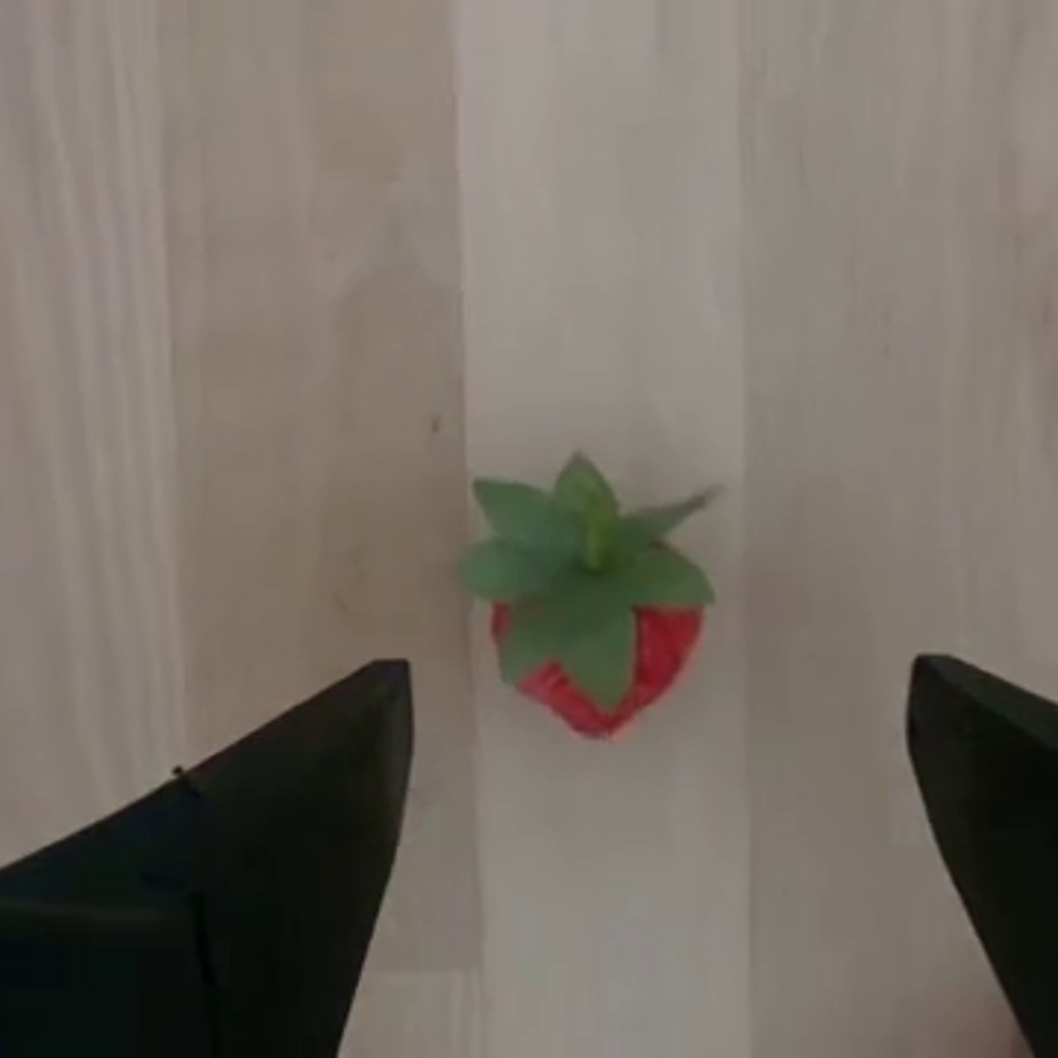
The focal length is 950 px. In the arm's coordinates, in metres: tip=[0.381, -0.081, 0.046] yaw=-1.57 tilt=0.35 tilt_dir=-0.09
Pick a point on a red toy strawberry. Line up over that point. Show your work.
Red toy strawberry: at (598, 598)
Going straight down, the gripper lands at: (635, 665)
Offset right in the image ≈ -0.005 m
Offset up in the image ≈ 0.009 m
Image right, in the arm's axes = (cos(yaw), sin(yaw)) = (cos(-1.57), sin(-1.57)) = (0.001, -1.000)
Image up, in the arm's axes = (-sin(yaw), cos(yaw)) = (1.000, 0.001)
Move = offset right × image right + offset up × image up = -0.005 × (0.001, -1.000) + 0.009 × (1.000, 0.001) = (0.009, 0.005) m
Goal = tip + move = (0.381, -0.081) + (0.009, 0.005) = (0.390, -0.076) m
Length of the move = √(0.009² + 0.005²) = 0.010 m
Lined up to begin with (within 0.02 m)? 0.010 < 0.02, so yes
